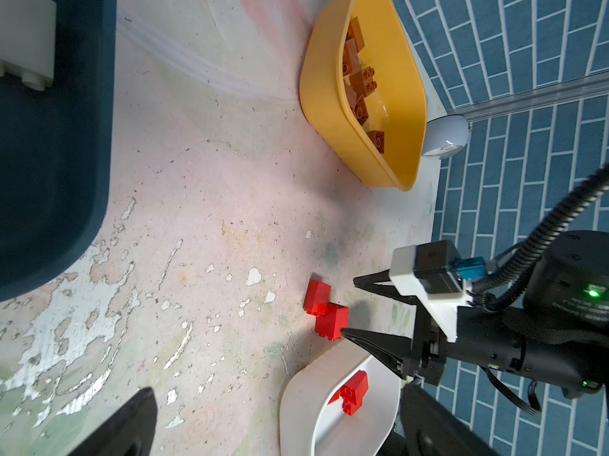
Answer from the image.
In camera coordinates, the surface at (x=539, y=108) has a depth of 0.717 metres.
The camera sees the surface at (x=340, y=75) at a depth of 0.261 metres.
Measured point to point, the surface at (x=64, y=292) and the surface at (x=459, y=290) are 0.271 metres apart.
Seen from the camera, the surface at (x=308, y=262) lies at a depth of 0.338 metres.
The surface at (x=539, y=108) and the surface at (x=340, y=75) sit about 0.721 metres from each other.
